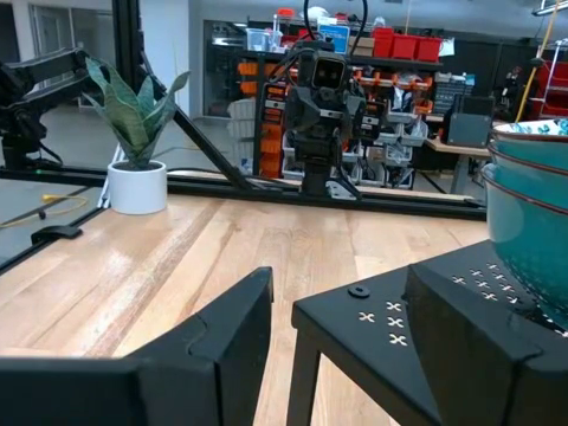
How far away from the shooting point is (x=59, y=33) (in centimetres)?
494.5

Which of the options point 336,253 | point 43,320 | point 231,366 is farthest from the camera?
point 336,253

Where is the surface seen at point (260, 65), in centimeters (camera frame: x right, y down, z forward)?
(-16.8, -108.8, 284.8)

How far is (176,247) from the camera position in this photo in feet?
1.806

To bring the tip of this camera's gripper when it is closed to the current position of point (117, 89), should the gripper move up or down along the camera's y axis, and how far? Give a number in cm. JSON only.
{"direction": "up", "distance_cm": 20.5}

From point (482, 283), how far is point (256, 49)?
3056 millimetres

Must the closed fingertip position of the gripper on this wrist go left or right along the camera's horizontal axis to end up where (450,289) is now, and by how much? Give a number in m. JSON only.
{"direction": "right", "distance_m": 0.024}

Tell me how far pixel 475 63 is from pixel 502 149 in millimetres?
5699

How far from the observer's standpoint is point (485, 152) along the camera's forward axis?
7.525 feet

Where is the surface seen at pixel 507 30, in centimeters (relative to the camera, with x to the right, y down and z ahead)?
(290.1, -237.7, 486.1)

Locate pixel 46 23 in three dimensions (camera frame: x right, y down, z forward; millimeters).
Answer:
(-2981, -2389, 4921)

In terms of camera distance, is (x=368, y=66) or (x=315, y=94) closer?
(x=315, y=94)

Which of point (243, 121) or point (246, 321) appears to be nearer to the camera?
point (246, 321)

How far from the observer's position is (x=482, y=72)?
4.926 m

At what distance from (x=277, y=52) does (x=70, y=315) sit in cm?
277.2

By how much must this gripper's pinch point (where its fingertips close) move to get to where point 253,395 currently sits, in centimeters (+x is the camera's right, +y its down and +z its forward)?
(-2.1, 2.1, -2.5)

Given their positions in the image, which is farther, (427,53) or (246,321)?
(427,53)

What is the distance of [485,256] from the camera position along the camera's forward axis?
213mm

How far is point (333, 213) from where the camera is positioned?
0.738 metres

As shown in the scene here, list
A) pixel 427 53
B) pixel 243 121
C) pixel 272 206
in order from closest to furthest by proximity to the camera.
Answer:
pixel 272 206 < pixel 427 53 < pixel 243 121

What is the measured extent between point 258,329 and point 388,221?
2.172ft

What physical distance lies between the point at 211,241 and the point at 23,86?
48.6 cm

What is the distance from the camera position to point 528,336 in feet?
0.208

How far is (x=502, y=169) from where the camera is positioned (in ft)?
0.460

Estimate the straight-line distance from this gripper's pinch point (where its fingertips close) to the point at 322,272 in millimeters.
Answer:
406

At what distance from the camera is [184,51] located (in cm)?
516.2
